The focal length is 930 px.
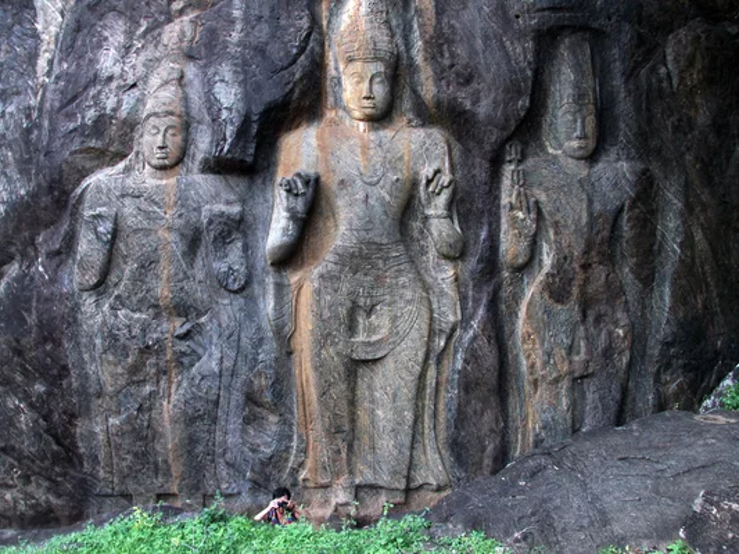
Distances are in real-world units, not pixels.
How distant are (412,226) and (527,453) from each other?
174 centimetres

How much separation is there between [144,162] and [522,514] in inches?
137

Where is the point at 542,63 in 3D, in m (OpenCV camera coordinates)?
(1.22, -1.51, 6.61)

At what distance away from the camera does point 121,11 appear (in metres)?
6.58

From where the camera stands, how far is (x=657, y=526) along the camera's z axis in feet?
17.5

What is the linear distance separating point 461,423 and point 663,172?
231 centimetres

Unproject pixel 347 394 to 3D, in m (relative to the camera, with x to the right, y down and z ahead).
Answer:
(-0.15, 0.80, 6.38)

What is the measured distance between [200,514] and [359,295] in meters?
1.79

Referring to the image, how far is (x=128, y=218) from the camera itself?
650 centimetres

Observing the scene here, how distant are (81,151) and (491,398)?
3363mm

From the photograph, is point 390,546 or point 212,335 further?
point 212,335

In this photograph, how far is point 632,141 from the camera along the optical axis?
263 inches

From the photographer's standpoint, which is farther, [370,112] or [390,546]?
[370,112]

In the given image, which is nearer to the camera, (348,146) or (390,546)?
(390,546)

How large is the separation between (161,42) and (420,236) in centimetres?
228

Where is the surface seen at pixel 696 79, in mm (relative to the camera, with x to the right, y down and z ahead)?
(2339, -1413, 6724)

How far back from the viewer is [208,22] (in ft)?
21.3

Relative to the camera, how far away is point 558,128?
6.64 m

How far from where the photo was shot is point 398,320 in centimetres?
642

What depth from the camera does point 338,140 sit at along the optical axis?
21.4 ft

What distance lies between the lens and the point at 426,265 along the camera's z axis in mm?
6548
